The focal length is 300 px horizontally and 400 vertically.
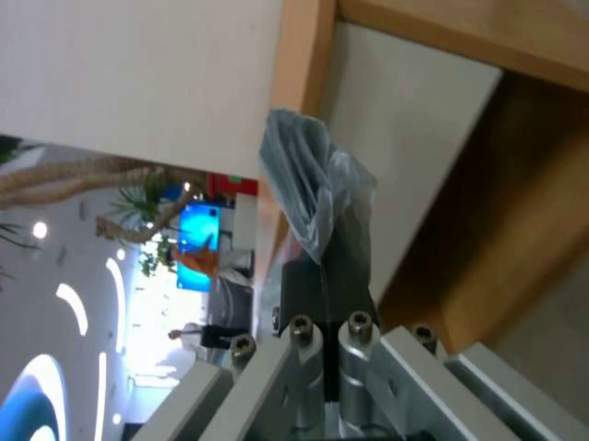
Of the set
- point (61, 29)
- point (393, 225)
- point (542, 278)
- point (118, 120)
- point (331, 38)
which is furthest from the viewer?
point (118, 120)

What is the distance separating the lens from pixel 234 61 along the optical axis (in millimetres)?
581

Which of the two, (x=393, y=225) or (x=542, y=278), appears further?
(x=542, y=278)

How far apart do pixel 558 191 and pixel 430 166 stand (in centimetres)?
23.6

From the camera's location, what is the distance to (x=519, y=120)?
46.7 cm

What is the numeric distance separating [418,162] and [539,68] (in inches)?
4.28

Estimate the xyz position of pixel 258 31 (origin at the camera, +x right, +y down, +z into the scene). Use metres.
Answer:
(-0.071, -0.263, 0.553)

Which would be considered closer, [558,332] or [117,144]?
[558,332]

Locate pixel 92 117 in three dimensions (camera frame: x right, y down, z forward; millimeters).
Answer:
(-427, -162, 623)

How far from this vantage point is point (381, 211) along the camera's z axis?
1.104ft

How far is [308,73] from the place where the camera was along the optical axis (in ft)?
0.73

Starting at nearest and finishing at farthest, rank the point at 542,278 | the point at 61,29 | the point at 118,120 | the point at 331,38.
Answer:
the point at 331,38 → the point at 542,278 → the point at 61,29 → the point at 118,120

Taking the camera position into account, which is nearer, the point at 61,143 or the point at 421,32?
the point at 421,32

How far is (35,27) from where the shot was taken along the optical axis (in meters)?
0.52

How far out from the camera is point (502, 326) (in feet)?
1.63

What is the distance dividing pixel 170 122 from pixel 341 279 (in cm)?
61.3

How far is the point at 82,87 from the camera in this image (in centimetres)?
58.6

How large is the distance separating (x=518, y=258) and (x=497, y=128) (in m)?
0.17

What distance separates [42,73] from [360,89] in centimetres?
63.7

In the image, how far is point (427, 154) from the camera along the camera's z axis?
29.8cm

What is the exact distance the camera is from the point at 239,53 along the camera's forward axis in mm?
573

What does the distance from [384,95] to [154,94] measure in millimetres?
515

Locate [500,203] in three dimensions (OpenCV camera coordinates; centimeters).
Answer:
(33.2, -2.2, 48.7)
